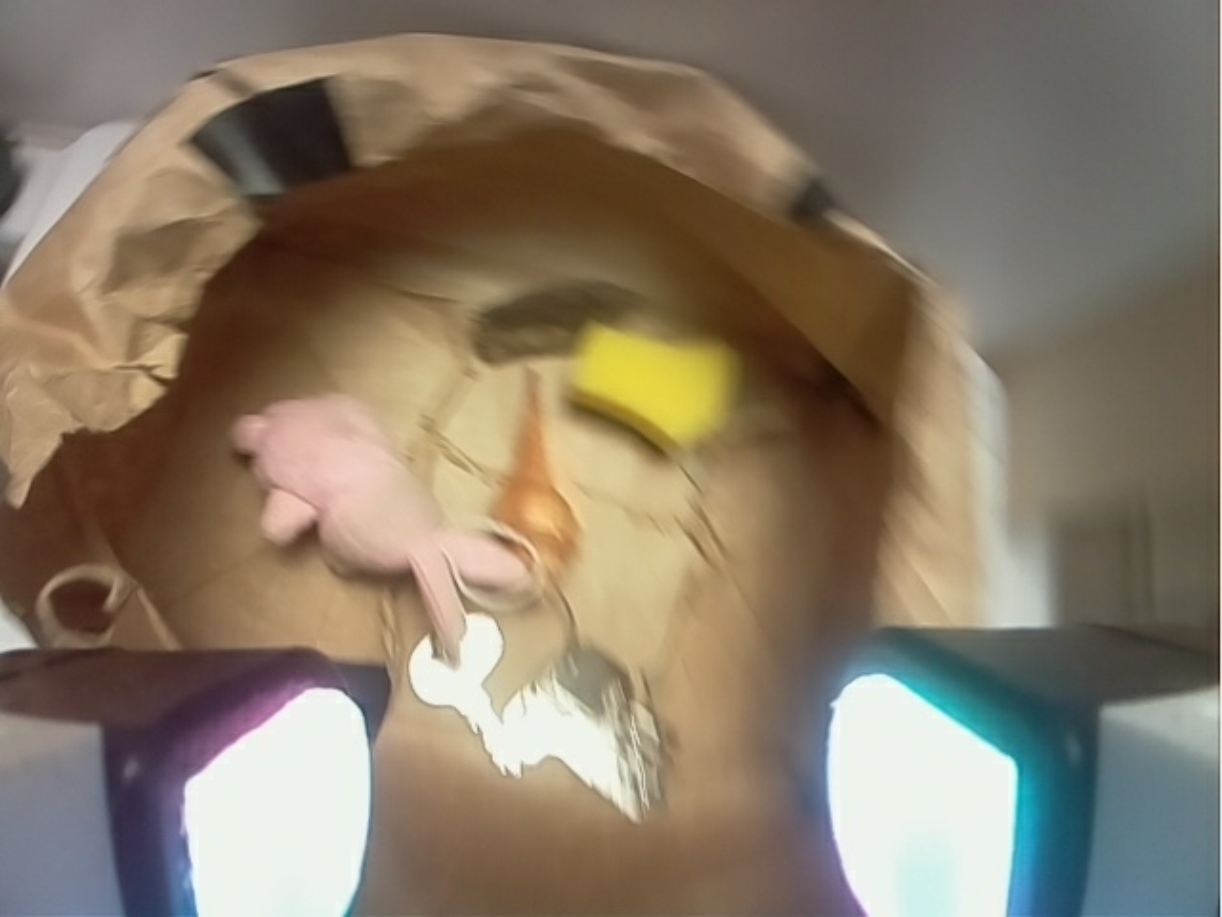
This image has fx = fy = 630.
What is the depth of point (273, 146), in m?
0.141
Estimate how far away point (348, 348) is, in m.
0.236
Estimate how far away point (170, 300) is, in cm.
14.2
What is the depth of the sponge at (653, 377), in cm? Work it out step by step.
Actual size ≈ 3.9 cm
Endpoints: (645, 439), (659, 337)
Apparent size = √((659 - 645)² + (439 - 337)²) = 103 px
Depth = focal length × actual size / apparent size = 630 × 3.9 / 103 = 23.9 cm
